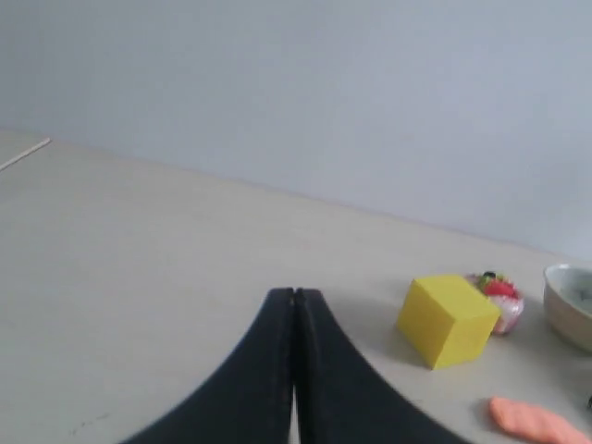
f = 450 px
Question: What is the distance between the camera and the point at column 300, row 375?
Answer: 9.3 centimetres from the camera.

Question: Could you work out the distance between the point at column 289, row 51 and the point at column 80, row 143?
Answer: That's roughly 33.9 centimetres.

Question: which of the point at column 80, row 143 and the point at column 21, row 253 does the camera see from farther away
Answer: Probably the point at column 80, row 143.

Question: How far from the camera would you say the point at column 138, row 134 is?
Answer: Maybe 66.7 centimetres.

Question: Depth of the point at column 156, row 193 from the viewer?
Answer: It's about 60.3 centimetres away.

